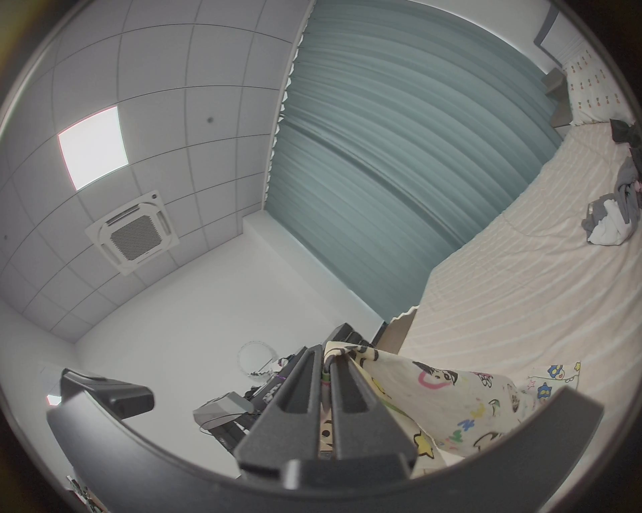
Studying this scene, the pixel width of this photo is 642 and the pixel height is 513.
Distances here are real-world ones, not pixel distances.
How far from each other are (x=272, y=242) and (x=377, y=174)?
188.9 cm

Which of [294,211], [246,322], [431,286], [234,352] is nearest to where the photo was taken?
[431,286]

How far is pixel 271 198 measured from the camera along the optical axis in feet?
9.290

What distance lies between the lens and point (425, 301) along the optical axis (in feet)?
3.604

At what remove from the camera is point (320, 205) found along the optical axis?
87.17 inches

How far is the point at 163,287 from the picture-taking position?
2.103 m

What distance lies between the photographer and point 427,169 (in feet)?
4.023

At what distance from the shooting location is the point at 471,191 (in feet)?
3.516

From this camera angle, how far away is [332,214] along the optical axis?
7.099ft

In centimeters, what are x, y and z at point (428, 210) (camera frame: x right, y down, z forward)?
(99.0, -42.1, 139.3)

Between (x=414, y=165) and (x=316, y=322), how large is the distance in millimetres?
2394

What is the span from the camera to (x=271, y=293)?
263.7cm

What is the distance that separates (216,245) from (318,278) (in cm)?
189.2

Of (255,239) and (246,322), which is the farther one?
(255,239)

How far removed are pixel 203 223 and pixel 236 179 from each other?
814 millimetres

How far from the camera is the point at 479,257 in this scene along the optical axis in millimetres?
812

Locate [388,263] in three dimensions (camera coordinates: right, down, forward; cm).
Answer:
(80.9, 7.2, 198.5)

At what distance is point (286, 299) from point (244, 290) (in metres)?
0.659

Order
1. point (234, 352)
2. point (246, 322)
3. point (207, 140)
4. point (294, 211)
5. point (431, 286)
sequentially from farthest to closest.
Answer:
1. point (294, 211)
2. point (246, 322)
3. point (234, 352)
4. point (207, 140)
5. point (431, 286)

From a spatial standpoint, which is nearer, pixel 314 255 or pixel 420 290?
pixel 420 290

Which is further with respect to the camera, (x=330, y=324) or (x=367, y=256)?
(x=330, y=324)

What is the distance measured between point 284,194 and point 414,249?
6.496 feet

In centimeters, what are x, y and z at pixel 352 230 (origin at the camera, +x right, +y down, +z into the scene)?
(39.9, -32.6, 208.0)
